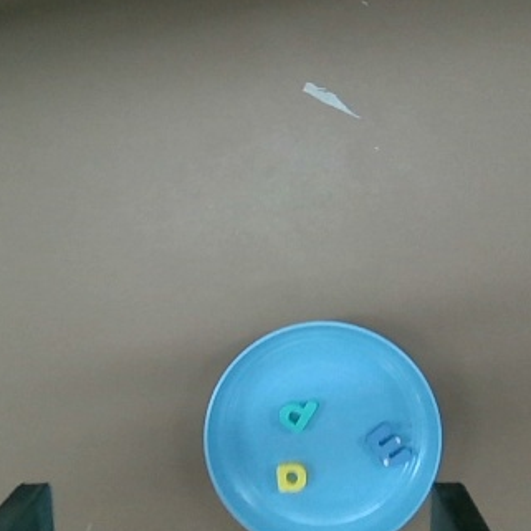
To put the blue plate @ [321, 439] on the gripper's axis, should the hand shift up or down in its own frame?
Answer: Move the gripper down.
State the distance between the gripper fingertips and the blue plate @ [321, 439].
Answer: Looks like 15.8 in.
